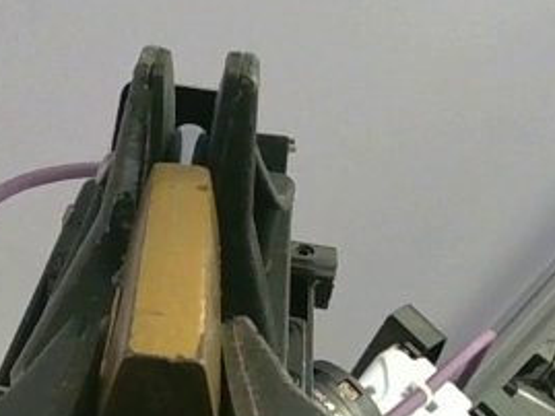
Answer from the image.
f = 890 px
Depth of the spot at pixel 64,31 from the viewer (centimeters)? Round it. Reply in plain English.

The camera is 65 centimeters from the spot at pixel 64,31.

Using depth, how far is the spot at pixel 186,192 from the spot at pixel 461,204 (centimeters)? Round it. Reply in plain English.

About 66 centimeters.

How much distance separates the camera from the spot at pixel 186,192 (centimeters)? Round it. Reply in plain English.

About 13 centimeters.

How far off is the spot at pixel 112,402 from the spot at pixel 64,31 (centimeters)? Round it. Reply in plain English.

58 centimeters or so.

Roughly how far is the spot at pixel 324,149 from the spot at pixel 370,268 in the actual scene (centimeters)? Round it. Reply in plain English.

My estimate is 12 centimeters.

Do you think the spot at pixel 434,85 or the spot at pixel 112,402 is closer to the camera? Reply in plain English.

Going with the spot at pixel 112,402.

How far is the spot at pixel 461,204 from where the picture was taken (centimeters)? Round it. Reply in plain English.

Close to 77 centimeters.

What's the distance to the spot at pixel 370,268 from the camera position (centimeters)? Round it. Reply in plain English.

Approximately 78 centimeters.

